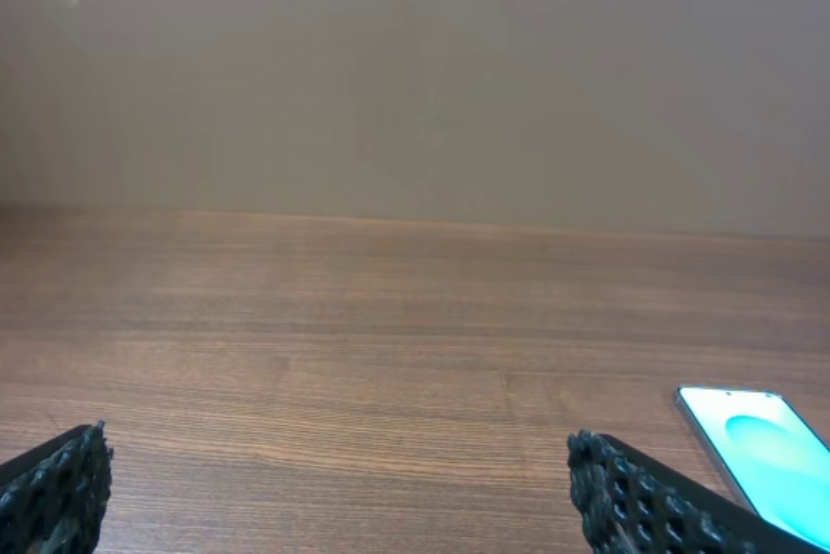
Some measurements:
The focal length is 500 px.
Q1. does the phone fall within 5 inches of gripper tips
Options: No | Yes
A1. No

